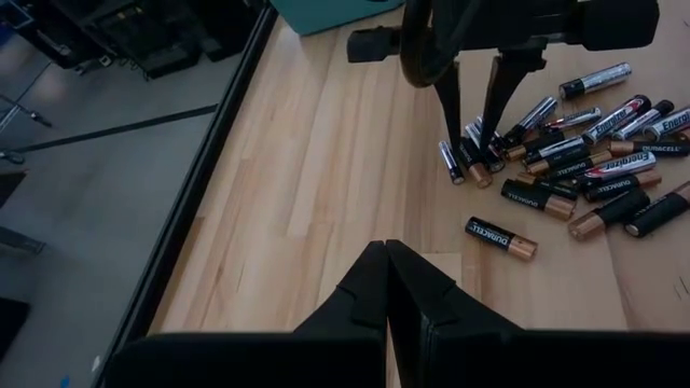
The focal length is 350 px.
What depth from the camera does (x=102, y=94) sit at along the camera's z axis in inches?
116.58

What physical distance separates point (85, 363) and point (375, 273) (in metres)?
1.916

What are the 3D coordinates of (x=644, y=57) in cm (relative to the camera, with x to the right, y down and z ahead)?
(24.4, -11.5, 28.4)

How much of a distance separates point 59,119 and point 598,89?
393.6 centimetres

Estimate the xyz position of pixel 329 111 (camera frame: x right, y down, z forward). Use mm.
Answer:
(-21, -99, 404)

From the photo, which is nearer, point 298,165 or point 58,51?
point 298,165

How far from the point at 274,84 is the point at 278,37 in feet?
0.382

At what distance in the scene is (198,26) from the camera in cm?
228.9

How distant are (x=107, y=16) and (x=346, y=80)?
2.785 metres

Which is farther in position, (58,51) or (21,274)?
(58,51)

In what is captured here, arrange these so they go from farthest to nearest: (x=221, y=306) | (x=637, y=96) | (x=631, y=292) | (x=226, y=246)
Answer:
(x=226, y=246) → (x=221, y=306) → (x=637, y=96) → (x=631, y=292)

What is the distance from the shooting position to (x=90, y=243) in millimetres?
1910

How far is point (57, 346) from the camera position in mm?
1591

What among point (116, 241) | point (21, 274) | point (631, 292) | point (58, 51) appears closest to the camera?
point (631, 292)

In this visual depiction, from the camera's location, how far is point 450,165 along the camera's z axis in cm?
29.2

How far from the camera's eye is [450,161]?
294 mm

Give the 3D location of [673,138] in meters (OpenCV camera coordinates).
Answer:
(0.226, -0.041, 0.240)

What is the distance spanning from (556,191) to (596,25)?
0.107m

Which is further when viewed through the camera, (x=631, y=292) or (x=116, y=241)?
(x=116, y=241)

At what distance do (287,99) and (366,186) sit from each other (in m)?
0.192

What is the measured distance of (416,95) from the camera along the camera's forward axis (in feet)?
1.191

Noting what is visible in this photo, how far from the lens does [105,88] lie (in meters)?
3.013

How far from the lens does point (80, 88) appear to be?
3245mm
